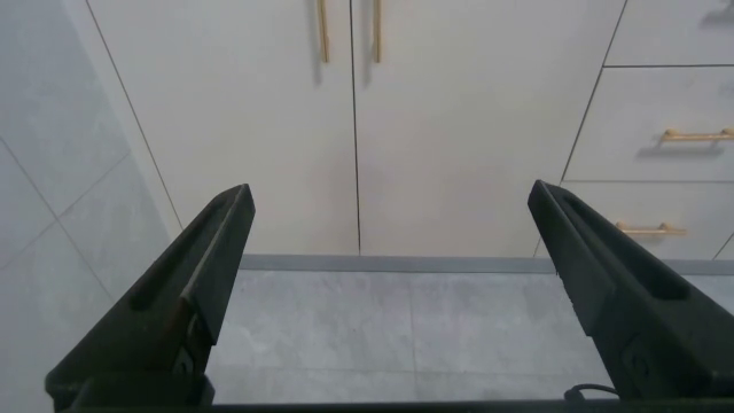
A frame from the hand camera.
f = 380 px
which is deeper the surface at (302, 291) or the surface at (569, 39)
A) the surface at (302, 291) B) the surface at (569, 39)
A)
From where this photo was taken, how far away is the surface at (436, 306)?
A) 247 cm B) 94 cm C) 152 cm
B)
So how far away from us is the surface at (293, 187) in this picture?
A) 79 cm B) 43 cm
A)
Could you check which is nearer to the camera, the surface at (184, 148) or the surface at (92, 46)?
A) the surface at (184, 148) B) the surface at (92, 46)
B)
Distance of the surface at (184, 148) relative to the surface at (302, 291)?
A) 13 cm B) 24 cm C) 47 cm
C)
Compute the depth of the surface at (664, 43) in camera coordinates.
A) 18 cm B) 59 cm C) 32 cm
B)
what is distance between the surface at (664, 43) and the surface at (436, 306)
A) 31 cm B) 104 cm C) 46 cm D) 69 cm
D)
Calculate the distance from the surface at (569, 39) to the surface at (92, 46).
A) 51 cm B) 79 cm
B)
